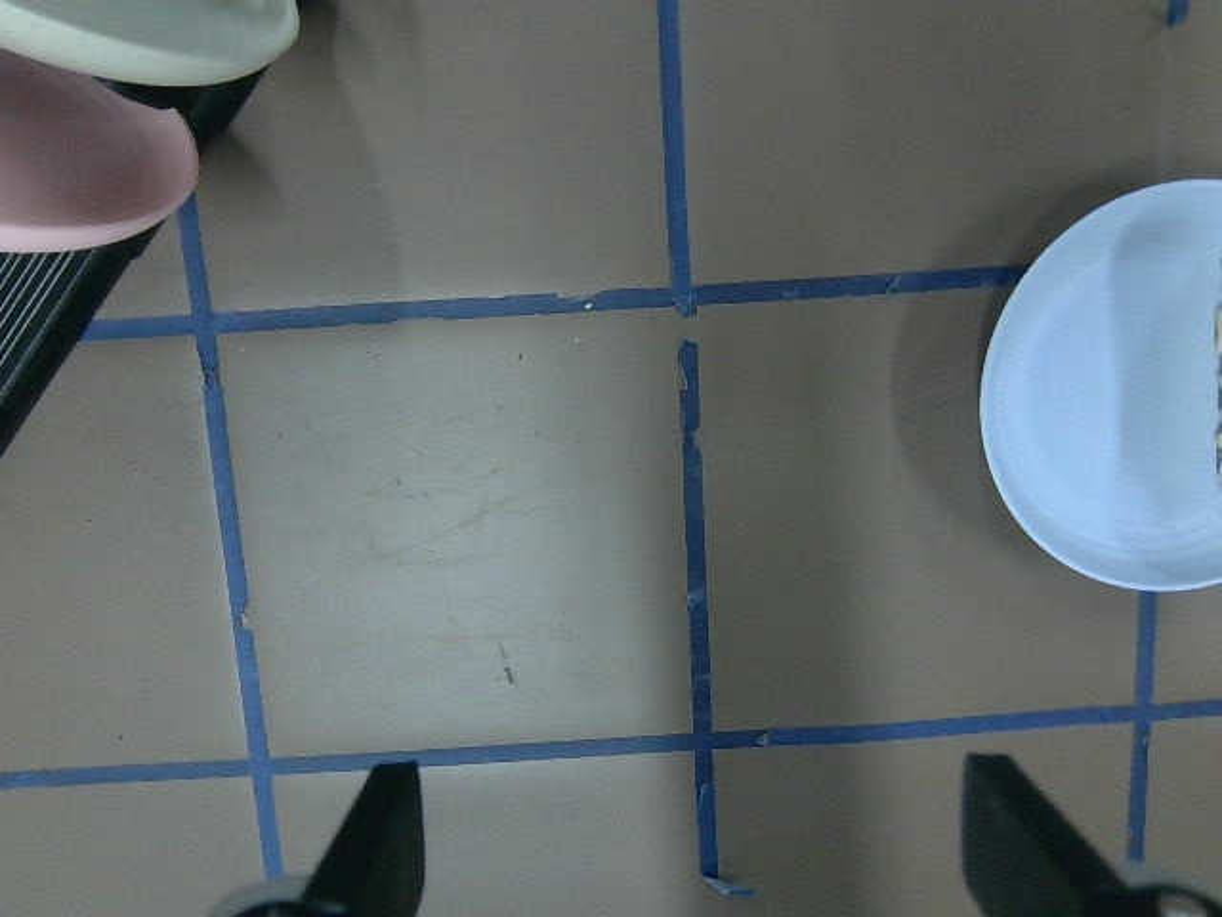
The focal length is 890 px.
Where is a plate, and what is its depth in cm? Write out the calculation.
Pixel: (1100, 363)
Edge pixels: (1101, 209), (1101, 579)
Span in the image = 579 - 209 = 370 px
Real span ≈ 18.2 cm
Depth = focal length * real span / span in the image = 890 * 18.2 / 370 = 43.8 cm
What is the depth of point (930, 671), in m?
0.478
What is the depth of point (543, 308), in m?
0.443
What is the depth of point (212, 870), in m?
0.492
